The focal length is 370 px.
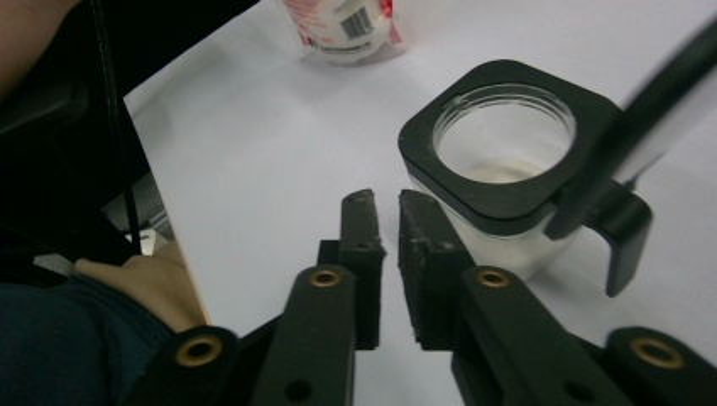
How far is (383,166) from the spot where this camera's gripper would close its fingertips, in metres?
0.16

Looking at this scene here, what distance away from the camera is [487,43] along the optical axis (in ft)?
1.00

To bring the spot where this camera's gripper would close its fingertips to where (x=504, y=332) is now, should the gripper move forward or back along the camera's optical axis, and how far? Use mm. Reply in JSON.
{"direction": "back", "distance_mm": 56}

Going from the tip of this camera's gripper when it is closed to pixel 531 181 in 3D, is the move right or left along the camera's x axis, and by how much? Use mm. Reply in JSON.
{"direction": "right", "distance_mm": 56}

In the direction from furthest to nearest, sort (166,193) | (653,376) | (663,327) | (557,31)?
(166,193) → (557,31) → (663,327) → (653,376)

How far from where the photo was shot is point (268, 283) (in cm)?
25.4

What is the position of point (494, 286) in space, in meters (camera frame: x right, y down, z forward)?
(0.025, 0.016, 0.068)

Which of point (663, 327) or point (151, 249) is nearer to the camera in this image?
point (663, 327)

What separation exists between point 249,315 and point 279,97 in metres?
0.21

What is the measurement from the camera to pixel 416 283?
8.2 cm

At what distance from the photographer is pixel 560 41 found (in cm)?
28.0

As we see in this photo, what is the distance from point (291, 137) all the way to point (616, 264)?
0.26 metres

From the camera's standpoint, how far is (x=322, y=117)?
0.33m

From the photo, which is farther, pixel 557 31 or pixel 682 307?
pixel 557 31

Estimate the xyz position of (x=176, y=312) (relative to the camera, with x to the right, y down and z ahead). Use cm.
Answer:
(-14.2, 8.6, 28.7)

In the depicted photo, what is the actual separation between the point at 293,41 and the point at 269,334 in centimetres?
40.6

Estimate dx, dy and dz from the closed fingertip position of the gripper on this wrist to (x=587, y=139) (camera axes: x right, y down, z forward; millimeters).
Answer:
(78, -30, 26)

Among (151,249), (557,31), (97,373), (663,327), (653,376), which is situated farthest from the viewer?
(151,249)

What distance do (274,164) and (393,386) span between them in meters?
0.20

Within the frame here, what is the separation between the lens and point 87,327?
26.3 centimetres

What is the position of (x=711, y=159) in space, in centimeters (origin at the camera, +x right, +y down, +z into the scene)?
(19.1, -2.3, 19.7)

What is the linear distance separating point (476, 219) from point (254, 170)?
9.01 inches

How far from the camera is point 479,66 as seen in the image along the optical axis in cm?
17.7

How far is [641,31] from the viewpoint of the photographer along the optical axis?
259 millimetres

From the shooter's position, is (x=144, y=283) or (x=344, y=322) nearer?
(x=344, y=322)

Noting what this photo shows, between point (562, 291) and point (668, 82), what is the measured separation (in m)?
0.15

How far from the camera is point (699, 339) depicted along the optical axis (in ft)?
0.52
